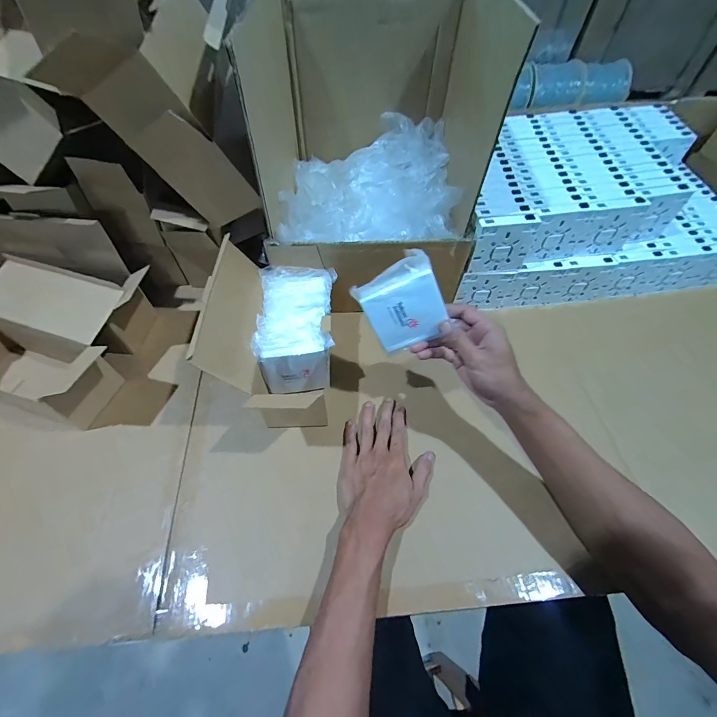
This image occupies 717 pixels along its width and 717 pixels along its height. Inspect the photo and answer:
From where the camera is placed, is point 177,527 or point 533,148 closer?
point 177,527

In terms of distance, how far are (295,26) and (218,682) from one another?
1434 millimetres

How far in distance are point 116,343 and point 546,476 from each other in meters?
0.629

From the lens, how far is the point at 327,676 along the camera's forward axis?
30.2cm

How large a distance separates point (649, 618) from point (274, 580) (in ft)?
1.269

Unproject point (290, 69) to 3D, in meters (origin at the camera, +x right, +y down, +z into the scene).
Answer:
(-0.111, -0.465, 0.553)

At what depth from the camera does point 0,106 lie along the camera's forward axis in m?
0.396

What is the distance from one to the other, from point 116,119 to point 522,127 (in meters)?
0.646

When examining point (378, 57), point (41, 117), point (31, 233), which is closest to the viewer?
point (41, 117)

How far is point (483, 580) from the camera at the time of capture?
387 millimetres

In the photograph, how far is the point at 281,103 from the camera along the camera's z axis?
0.569 m

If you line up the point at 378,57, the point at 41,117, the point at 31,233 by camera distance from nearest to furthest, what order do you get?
the point at 41,117
the point at 31,233
the point at 378,57

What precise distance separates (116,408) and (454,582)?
52.6 centimetres

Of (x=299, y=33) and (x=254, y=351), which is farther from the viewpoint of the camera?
(x=299, y=33)

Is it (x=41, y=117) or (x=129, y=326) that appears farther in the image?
(x=129, y=326)

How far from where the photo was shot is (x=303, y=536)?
410mm

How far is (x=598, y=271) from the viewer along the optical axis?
0.585 metres

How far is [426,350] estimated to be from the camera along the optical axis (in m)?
0.433

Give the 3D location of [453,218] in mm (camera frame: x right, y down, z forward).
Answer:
(149, -220, 546)

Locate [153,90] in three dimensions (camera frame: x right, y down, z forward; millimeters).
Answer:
(-210, -273, 347)

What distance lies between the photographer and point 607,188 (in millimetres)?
540

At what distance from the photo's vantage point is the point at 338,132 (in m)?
0.639

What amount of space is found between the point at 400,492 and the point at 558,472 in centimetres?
17.6
